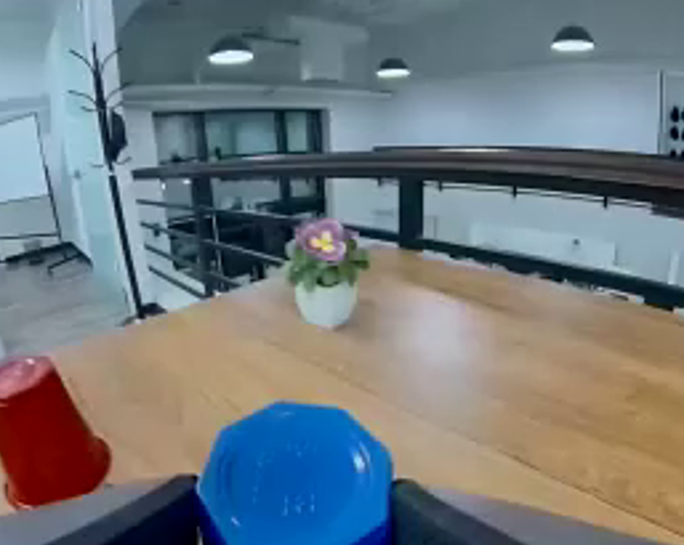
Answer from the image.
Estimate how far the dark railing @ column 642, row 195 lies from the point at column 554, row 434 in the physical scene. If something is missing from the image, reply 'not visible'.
54.3 cm
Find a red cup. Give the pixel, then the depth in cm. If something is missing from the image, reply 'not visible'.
column 43, row 429, 17.1 cm
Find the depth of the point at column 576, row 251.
509.3 cm
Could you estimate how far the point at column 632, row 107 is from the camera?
440.4 cm
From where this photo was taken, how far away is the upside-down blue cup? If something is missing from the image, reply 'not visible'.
7.6 cm
